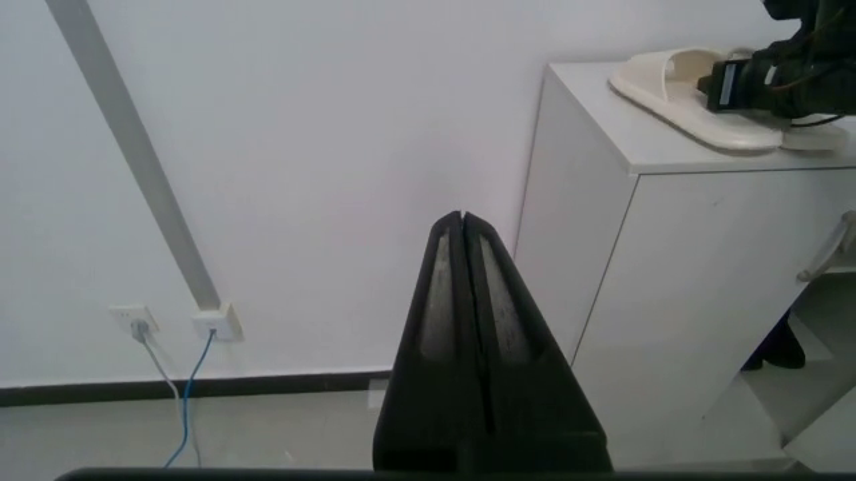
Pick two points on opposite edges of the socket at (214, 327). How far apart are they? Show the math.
True span ≈ 6.9 cm
Opposite edges: (197, 333), (236, 320)
Apparent span = √((236 − 197)² + (333 − 320)²) = 41 px
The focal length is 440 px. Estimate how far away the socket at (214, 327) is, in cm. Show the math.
Depth = focal length × true span ÷ apparent span = 440 × 6.9 ÷ 41 = 74.0 cm
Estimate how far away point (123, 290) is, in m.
0.652
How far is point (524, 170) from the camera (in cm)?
57.5
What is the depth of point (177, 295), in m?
0.665
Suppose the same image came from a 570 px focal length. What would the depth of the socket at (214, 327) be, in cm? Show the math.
Depth = focal length × true span ÷ apparent span = 570 × 6.9 ÷ 41 = 95.9 cm
